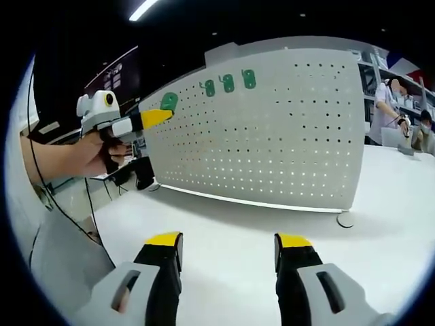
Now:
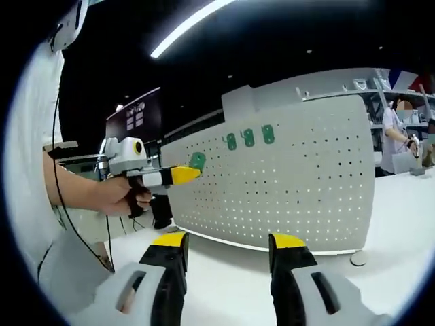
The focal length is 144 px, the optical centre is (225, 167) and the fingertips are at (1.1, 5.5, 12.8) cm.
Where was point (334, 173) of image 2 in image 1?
[320, 123]
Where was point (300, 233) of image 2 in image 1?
[283, 185]
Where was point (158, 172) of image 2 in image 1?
[127, 118]
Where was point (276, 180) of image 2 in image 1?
[257, 127]
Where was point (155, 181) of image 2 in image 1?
[125, 129]
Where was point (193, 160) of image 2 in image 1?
[164, 101]
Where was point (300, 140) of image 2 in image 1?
[284, 85]
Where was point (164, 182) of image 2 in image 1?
[134, 128]
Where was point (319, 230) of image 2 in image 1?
[304, 183]
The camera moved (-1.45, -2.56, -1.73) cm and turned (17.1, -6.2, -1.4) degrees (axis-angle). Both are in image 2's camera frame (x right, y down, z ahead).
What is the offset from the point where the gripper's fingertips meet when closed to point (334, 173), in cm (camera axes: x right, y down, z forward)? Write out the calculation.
In image 1: (320, 123)
Lens distortion: too large to triangulate
Estimated depth: about 23.9 cm
Right of the camera: about 22.7 cm
Down from the camera: about 1.3 cm
Offset = (right, down, depth) - fingertips = (22.7, 1.3, 23.9) - (1.1, 5.5, 12.8) = (21.6, -4.2, 11.1) cm
Would the fingertips close on that exact spot? no
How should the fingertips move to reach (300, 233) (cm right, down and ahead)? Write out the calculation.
In image 1: (283, 185)
Lens distortion: too large to triangulate
Estimated depth: about 29.2 cm
Right of the camera: about 18.3 cm
Down from the camera: about 16.5 cm
Offset = (right, down, depth) - fingertips = (18.3, 16.5, 29.2) - (1.1, 5.5, 12.8) = (17.2, 11.0, 16.4) cm
Would the fingertips close on that exact spot? no
